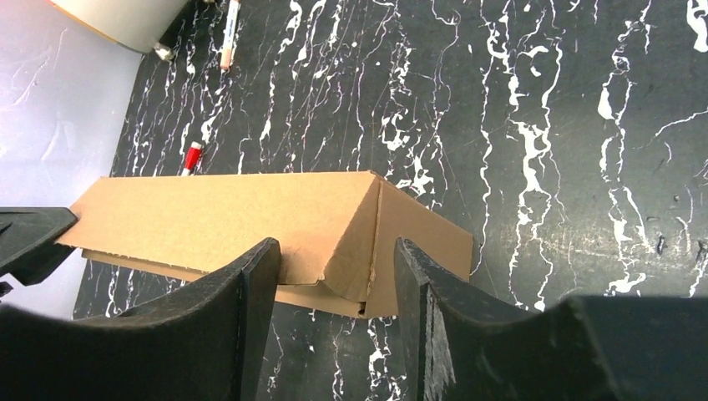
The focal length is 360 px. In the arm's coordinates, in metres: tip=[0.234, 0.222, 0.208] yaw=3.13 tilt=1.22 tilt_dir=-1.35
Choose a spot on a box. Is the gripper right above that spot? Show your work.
Box: pixel (168, 225)
Where the gripper would land: (335, 247)
Gap right in the image ≈ -0.107 m
Gap up in the image ≈ 0.020 m
Image right, in the arm's axes = (cos(yaw), sin(yaw)) = (cos(3.13), sin(3.13)) = (-1.000, 0.012)
Image up, in the arm's axes = (-sin(yaw), cos(yaw)) = (-0.012, -1.000)
Move = gap right · image right + gap up · image up = -0.107 · (-1.000, 0.012) + 0.020 · (-0.012, -1.000) = (0.107, -0.021) m
Goal = tip + move = (0.234, 0.222) + (0.107, -0.021) = (0.341, 0.201) m
Distance to move = √(0.107² + (-0.021)²) = 0.109 m
Lined up (within 0.02 m)? 0.109 ≥ 0.02, so no
